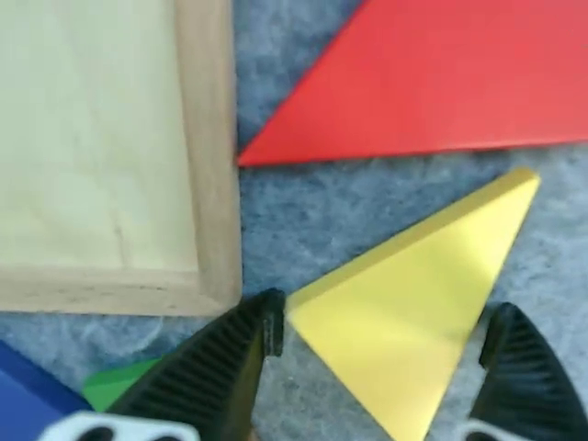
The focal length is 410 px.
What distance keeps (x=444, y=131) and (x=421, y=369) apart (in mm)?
66

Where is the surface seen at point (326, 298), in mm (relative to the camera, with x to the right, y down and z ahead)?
(6, 20, 107)

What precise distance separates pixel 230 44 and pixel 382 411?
0.11 m

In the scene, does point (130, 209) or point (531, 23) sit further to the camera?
point (130, 209)

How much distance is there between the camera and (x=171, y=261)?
108 mm

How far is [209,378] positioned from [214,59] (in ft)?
0.21

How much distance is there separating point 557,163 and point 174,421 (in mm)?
100

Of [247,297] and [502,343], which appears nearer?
[502,343]

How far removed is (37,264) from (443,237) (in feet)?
0.34

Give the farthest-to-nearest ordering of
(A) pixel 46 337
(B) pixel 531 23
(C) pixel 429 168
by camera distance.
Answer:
(A) pixel 46 337 → (C) pixel 429 168 → (B) pixel 531 23

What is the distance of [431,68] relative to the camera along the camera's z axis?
82 millimetres

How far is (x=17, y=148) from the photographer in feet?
0.32

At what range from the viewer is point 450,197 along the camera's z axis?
10.2cm

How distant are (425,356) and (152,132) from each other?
0.09 meters

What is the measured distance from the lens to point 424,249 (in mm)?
99

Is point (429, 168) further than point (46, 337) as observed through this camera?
No

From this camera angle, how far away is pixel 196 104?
85 mm

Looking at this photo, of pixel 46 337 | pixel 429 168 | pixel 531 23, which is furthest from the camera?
pixel 46 337

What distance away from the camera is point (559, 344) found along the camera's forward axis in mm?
121

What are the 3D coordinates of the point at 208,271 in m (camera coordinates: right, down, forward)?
(-0.024, 0.012, 0.102)

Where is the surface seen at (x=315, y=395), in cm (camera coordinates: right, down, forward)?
(0.4, 5.5, 13.2)

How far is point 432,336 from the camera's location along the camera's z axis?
4.34 inches

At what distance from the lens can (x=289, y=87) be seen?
0.302ft
